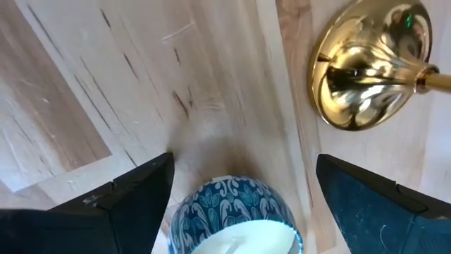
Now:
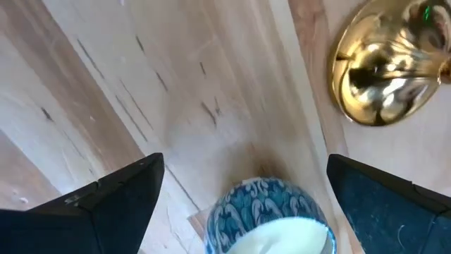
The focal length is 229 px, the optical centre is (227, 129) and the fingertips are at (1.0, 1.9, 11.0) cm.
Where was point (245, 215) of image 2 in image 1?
[212, 215]
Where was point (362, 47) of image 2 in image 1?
[343, 50]
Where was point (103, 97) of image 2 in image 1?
[58, 75]
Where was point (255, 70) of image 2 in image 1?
[234, 63]
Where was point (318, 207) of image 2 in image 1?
[288, 209]
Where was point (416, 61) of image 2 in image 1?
[394, 68]
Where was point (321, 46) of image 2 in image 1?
[304, 44]
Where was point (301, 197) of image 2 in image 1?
[271, 198]
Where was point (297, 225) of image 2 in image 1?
[265, 227]
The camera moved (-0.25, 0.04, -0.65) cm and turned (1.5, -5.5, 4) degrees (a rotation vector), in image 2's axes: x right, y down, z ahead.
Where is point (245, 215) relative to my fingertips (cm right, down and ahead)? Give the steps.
Match in image 1: (212, 215)
Lens distortion: small
Without the rotation = (212, 215) rotated by (-1.5, 5.5, -4) degrees = (240, 222)
Disparity in y = 222 - 215 = 7 px, too small to triangulate
Estimated depth ≈ 9.6 cm
Right of the camera = (x - centre x) · depth / focal length = (245 - 227) · 9.6 / 229 = 0.8 cm
Down from the camera = (y - centre y) · depth / focal length = (215 - 129) · 9.6 / 229 = 3.6 cm
Offset = (right, down, depth) - fingertips = (0.8, 3.6, 9.6) - (1.0, 1.9, 11.0) = (-0.2, 1.7, -1.4) cm
Between the fingers? maybe
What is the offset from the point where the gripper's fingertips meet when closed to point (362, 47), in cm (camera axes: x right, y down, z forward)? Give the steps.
Match in image 1: (343, 50)
Lens distortion: small
Without the rotation = (343, 50) rotated by (-1.5, 5.5, -4) degrees = (365, 44)
Disparity in x = 365 - 362 = 3 px, too small to triangulate
Estimated depth ≈ 10.3 cm
Right of the camera = (x - centre x) · depth / focal length = (362 - 227) · 10.3 / 229 = 6.1 cm
Down from the camera = (y - centre y) · depth / focal length = (47 - 129) · 10.3 / 229 = -3.7 cm
Offset = (right, down, depth) - fingertips = (6.1, -3.7, 10.3) - (1.0, 1.9, 11.0) = (5.1, -5.6, -0.7) cm
Between the fingers? no
